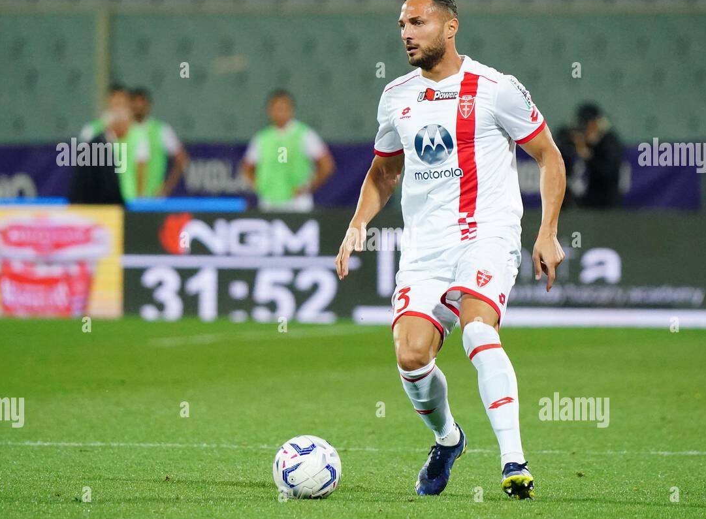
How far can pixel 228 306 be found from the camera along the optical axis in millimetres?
14280

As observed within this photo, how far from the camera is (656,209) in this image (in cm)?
1558

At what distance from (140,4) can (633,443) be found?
13.1 m

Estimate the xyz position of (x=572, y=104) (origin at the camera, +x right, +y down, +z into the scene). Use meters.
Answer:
(2.79, -1.96, 18.78)

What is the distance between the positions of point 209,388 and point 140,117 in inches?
255

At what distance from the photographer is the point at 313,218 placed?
14.1 metres

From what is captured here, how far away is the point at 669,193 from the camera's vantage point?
1627cm

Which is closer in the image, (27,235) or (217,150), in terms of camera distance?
(27,235)

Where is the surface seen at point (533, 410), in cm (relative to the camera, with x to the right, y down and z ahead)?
(111, 93, 909)

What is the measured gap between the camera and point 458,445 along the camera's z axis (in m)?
6.30

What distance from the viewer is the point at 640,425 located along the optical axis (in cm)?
843

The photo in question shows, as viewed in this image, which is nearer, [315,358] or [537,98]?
[315,358]

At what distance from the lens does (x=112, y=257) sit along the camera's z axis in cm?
1440

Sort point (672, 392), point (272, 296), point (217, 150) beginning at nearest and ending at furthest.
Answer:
point (672, 392)
point (272, 296)
point (217, 150)

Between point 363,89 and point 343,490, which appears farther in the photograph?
point 363,89

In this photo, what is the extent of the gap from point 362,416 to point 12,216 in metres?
6.76

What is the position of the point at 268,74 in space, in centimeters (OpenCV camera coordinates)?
(-110, -240, 1918)

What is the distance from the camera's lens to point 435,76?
634 centimetres

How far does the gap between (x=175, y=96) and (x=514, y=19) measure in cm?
450

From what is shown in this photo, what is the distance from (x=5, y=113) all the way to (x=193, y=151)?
351cm

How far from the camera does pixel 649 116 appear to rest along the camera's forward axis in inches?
735

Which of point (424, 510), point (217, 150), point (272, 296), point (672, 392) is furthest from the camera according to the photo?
point (217, 150)

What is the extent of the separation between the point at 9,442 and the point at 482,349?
9.68ft
